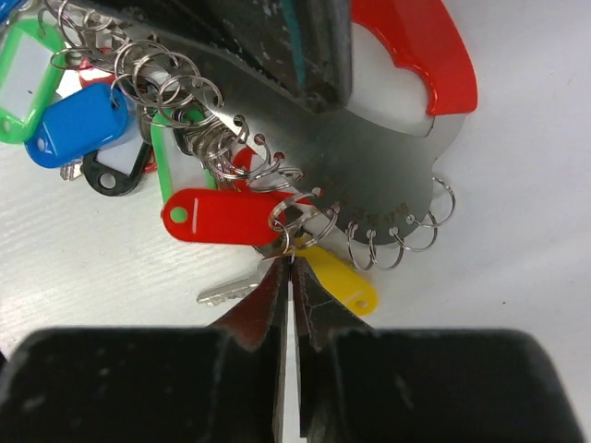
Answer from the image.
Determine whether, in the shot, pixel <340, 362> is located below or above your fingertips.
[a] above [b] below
[b] below
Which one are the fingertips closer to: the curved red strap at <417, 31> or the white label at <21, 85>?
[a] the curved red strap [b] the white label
[a] the curved red strap
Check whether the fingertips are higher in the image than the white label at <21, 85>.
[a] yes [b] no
[b] no
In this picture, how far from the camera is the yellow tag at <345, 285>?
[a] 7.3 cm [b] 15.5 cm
[b] 15.5 cm
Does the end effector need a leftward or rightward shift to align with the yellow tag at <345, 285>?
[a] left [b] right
[b] right
